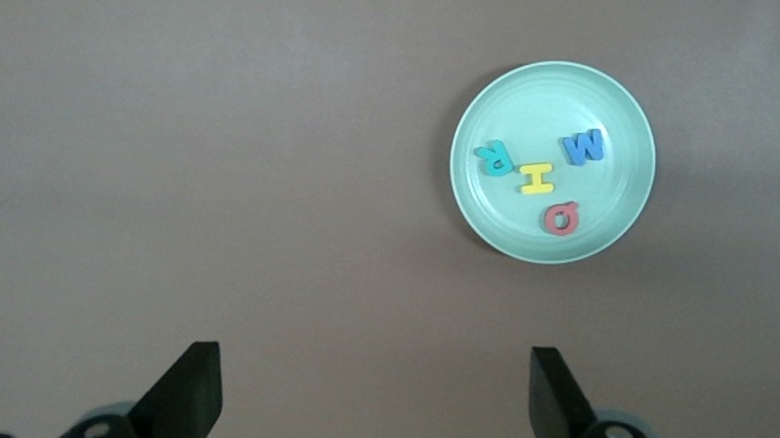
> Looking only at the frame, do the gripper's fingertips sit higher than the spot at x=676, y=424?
Yes.
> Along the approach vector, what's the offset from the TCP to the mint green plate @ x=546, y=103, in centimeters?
Approx. 37 cm.
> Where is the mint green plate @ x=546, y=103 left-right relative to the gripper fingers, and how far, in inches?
6 in to the right.
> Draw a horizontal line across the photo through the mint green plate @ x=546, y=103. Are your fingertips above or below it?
Below.
